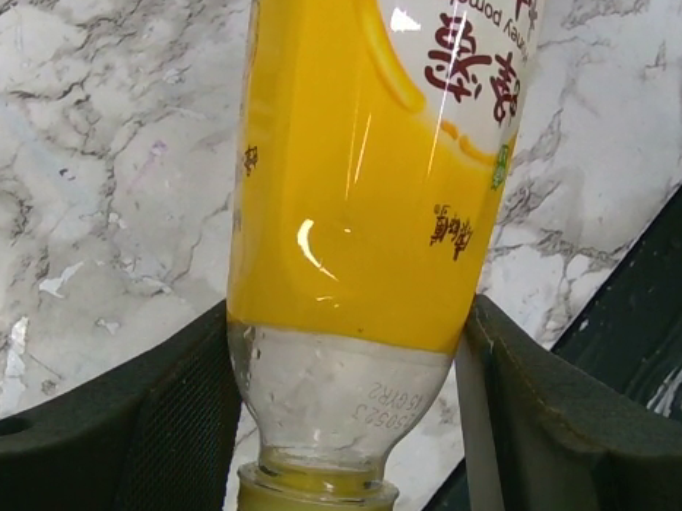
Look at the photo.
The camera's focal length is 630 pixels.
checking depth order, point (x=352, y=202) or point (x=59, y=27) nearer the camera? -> point (x=352, y=202)
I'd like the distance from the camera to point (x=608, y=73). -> 0.351 metres
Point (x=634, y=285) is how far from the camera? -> 0.334 metres
